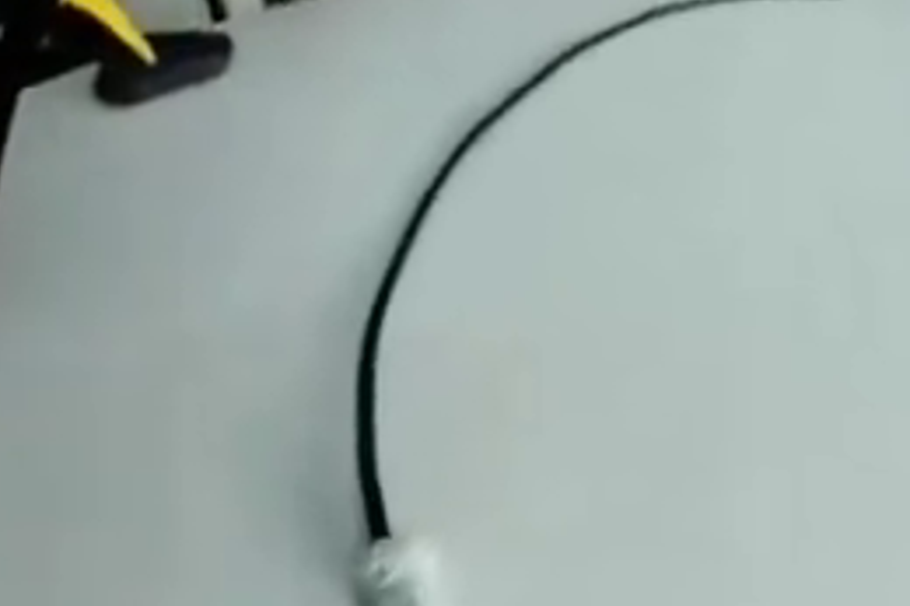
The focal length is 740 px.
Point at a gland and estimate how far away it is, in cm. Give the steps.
Position in the image: (404, 593)
Endpoints: (358, 598), (446, 598)
Span in pixels = 446 - 358 = 88 px
Physical span ≈ 2.4 cm
Depth = focal length * physical span / span in pixels = 740 * 2.4 / 88 = 20.2 cm
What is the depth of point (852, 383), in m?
0.23
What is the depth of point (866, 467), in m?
0.21
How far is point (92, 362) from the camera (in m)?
0.29
